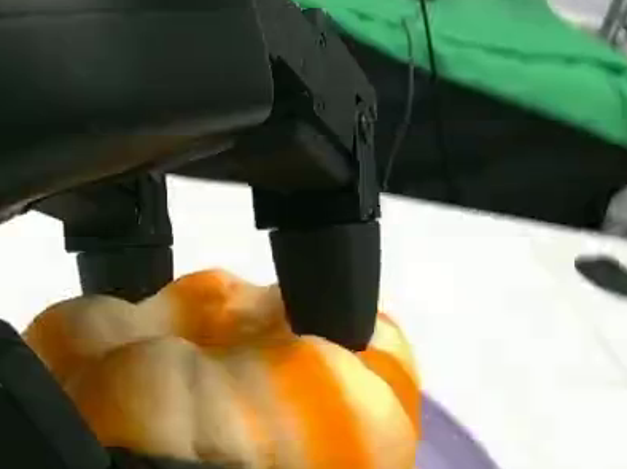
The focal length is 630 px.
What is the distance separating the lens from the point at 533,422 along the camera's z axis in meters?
0.316

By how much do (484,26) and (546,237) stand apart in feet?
1.261

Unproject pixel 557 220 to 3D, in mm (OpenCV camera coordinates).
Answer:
(291, -16, 767)

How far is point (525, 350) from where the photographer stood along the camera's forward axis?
0.375 meters

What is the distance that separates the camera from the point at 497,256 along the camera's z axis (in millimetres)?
484

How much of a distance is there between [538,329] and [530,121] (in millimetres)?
371

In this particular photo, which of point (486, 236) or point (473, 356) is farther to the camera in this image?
point (486, 236)

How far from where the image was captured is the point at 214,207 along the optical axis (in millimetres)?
455

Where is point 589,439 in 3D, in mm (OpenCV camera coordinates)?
(139, 104, 314)

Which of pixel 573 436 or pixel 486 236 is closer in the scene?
pixel 573 436

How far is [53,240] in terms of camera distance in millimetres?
366

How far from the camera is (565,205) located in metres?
0.757

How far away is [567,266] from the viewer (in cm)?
49.7

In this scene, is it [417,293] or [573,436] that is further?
[417,293]

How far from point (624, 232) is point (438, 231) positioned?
14.85 inches

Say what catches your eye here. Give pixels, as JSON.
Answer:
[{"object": "orange-and-cream ridged bread roll", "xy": [244, 415]}]

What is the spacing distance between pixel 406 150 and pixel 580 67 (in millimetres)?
206

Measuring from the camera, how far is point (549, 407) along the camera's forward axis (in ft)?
1.083
